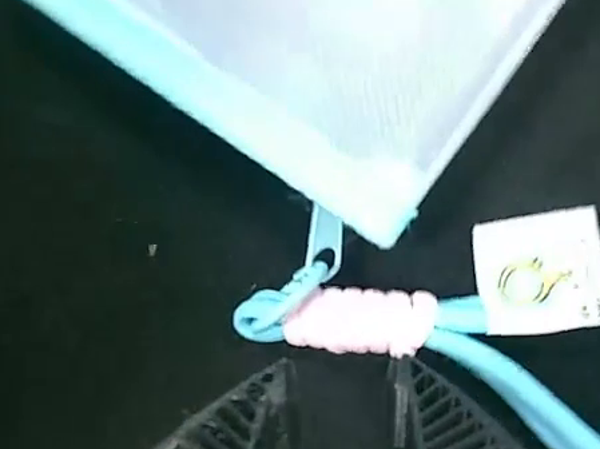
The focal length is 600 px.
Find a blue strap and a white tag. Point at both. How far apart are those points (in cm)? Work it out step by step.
Blue strap: at (541, 412), depth ≈ 14.4 cm
White tag: at (539, 271), depth ≈ 14.7 cm
Offset in the image plane ≈ 3.4 cm
Depth offset = 14.7 − 14.4 = 0.3 cm
Distance = √(offset in the image plane² + depth offset²) = √(3.4² + 0.3²) = 3.4 cm
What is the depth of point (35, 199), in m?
0.15
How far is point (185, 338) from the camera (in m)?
0.16
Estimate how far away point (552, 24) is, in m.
0.14
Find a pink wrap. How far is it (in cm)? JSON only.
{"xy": [356, 321], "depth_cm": 14.3}
